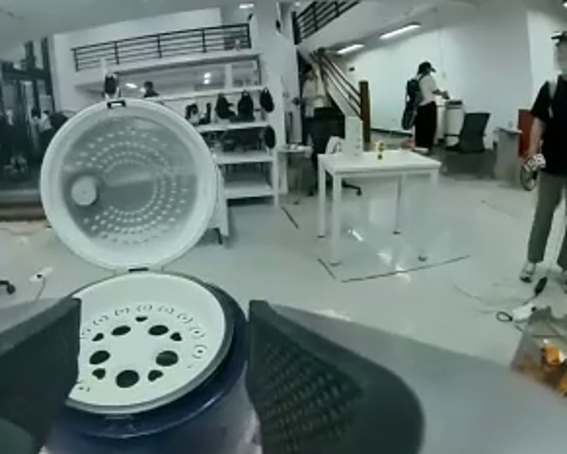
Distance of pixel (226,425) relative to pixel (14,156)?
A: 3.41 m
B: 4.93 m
B

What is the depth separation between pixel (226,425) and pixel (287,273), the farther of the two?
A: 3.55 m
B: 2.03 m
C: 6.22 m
B

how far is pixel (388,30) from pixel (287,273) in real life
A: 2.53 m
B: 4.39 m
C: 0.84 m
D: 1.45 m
B

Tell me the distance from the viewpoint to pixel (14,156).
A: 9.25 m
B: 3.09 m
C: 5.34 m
B

